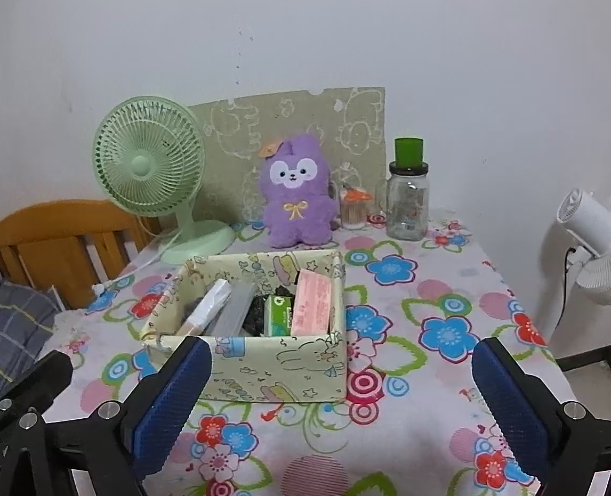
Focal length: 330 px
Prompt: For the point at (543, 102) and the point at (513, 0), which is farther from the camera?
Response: The point at (543, 102).

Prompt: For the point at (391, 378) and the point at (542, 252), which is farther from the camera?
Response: The point at (542, 252).

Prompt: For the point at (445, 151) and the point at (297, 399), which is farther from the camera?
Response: The point at (445, 151).

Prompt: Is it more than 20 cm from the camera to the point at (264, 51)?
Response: Yes.

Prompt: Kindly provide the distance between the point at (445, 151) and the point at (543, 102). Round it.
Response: Approx. 29 cm.

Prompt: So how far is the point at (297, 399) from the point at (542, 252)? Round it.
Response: Approx. 79 cm.

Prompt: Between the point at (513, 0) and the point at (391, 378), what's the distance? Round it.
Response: Approx. 78 cm.

